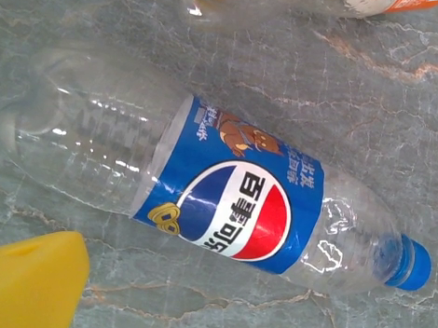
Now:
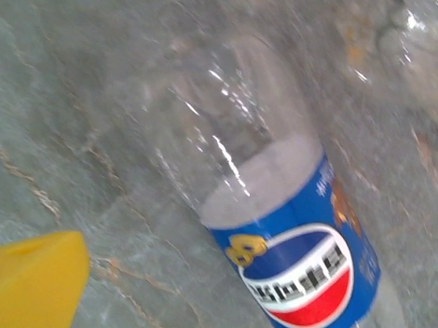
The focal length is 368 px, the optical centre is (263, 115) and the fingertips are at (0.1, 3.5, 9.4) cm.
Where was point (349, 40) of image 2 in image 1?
out of view
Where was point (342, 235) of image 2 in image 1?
[250, 161]
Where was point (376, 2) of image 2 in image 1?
out of view
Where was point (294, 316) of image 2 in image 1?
[249, 248]
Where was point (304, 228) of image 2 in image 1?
[201, 176]
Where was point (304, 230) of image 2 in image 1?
[202, 177]
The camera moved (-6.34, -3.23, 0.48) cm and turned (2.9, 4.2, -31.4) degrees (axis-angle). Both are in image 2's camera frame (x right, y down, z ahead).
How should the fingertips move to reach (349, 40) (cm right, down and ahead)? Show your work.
In image 1: out of view, so can't triangulate
Depth by eye ≈ 18.9 cm
Right of the camera = (x - centre x) × depth / focal length = (349 - 263) × 18.9 / 368 = 4.4 cm
Down from the camera = (y - centre y) × depth / focal length = (40 - 115) × 18.9 / 368 = -3.9 cm
Offset = (right, down, depth) - fingertips = (4.4, -3.9, 18.9) - (0.1, 3.5, 9.4) = (4.3, -7.4, 9.5) cm
Between the fingers? no
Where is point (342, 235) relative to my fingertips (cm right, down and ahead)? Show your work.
In image 1: (250, 161)
Lens distortion: small
With the camera's turn undone = (250, 161) rotated by (-2.9, -4.2, 31.4) degrees = (197, 159)
Disparity in x = 197 - 342 = -145 px
Pixels from centre = 197 - 263 = -66 px
Depth = (focal length × move right - pixels from centre × move ahead) / disparity = (368 × (-6.34) - (-66) × 0.48) / (-145) = (-2333.12 - (-31.68)) / (-145) = -2301.44 / (-145) = 15.9 cm
Right of the camera = (x - centre x) × depth / focal length = (342 - 263) × 15.9 / 368 = 3.4 cm
Down from the camera = (y - centre y) × depth / focal length = (235 - 115) × 15.9 / 368 = 5.2 cm
Offset = (right, down, depth) - fingertips = (3.4, 5.2, 15.9) - (0.1, 3.5, 9.4) = (3.3, 1.7, 6.5) cm
Between the fingers? no
